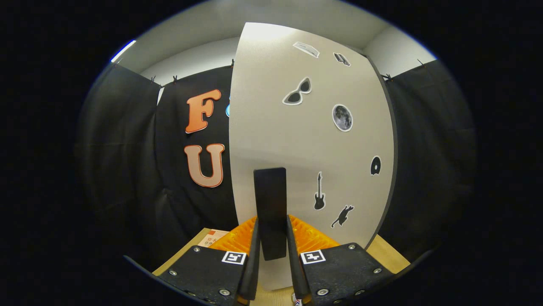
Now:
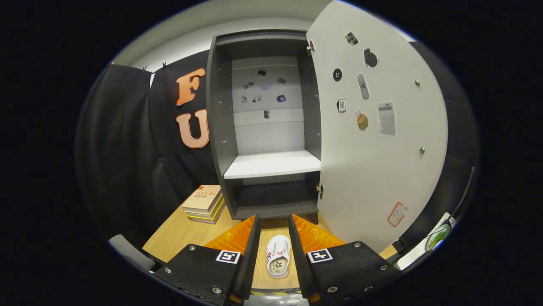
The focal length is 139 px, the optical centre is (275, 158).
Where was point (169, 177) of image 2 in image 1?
[174, 211]
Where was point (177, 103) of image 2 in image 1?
[186, 131]
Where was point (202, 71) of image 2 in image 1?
[217, 93]
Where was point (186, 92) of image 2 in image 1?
[197, 117]
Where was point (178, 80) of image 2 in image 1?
[189, 101]
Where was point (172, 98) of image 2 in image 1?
[181, 123]
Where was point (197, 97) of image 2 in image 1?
[209, 127]
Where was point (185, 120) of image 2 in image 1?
[194, 153]
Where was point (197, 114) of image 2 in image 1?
[209, 148]
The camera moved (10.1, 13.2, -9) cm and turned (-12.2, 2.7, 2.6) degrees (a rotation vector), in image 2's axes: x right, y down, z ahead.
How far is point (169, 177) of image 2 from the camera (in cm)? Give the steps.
Same point in image 1: (174, 211)
Lens distortion: too large to triangulate
Depth by eye ~ 89.9 cm
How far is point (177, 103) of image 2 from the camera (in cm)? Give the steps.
Same point in image 1: (186, 131)
Lens distortion: too large to triangulate
Depth by eye ~ 76.8 cm
